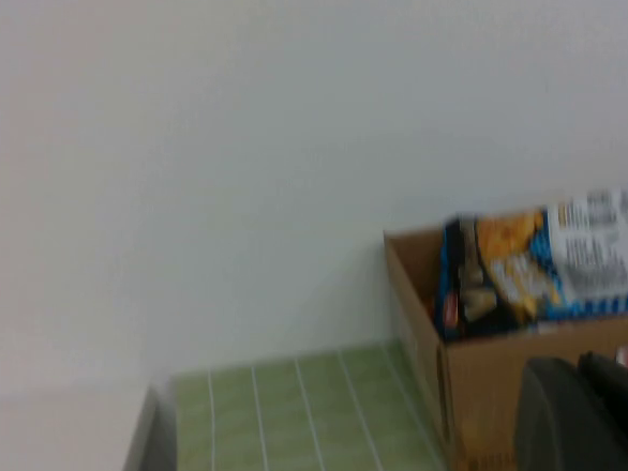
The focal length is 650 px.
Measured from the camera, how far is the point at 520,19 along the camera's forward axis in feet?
1.99

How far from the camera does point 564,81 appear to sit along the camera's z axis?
0.63 meters

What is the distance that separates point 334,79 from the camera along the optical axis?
2.018 ft

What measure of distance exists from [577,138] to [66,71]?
0.50 m

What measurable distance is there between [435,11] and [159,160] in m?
0.30

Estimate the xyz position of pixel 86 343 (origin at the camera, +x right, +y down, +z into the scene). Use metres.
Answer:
(-0.254, 0.120, 0.725)

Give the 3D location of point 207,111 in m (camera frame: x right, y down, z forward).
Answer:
(-0.101, -0.118, 0.618)

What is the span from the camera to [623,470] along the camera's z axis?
7.5 cm

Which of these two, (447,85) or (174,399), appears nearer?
(447,85)

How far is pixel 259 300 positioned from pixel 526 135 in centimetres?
33.1

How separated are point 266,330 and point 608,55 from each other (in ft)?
1.49

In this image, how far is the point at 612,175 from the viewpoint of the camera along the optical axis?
68.4 centimetres

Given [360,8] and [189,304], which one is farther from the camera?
[189,304]

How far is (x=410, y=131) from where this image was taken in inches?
25.34

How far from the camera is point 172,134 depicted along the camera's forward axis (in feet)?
2.05

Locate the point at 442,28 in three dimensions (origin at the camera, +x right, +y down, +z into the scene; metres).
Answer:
(0.118, -0.192, 0.603)

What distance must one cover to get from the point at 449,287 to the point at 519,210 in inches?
5.87

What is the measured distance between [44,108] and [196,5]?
0.561ft

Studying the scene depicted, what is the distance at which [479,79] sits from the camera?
62.7 cm

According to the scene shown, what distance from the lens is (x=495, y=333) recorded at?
1.834 ft
